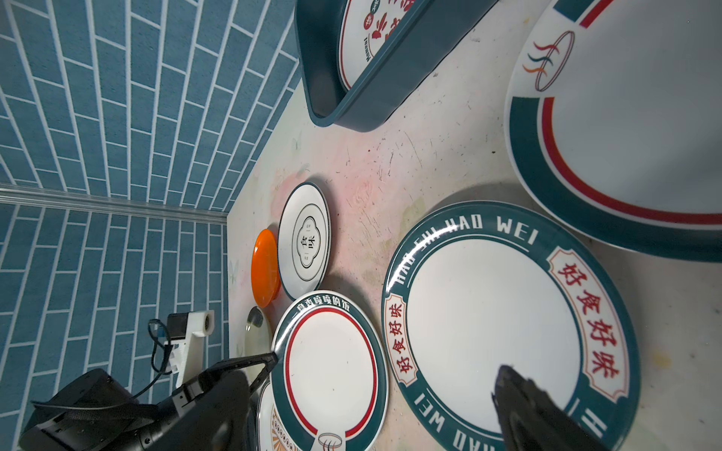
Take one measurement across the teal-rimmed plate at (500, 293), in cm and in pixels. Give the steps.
Actual size ≈ 18.0 cm
Edge pixels: (384, 327), (631, 324)
Apparent size = √((631 - 384)² + (327 - 324)²) = 247 px
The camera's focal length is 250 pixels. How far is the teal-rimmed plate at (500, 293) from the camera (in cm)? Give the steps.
Distance from the camera = focal length · actual size / apparent size = 250 · 18.0 / 247 = 18.2 cm
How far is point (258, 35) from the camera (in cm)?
44.5
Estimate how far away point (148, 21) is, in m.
0.40
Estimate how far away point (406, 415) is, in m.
0.25
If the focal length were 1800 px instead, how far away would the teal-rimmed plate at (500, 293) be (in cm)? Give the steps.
Distance from the camera = focal length · actual size / apparent size = 1800 · 18.0 / 247 = 131.2 cm
